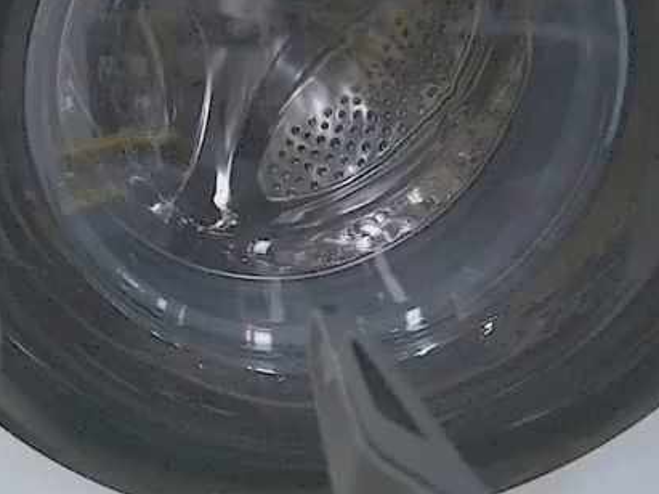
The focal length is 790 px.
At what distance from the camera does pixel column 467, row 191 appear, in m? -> Roughly 0.50 meters
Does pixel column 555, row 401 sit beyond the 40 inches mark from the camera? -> No
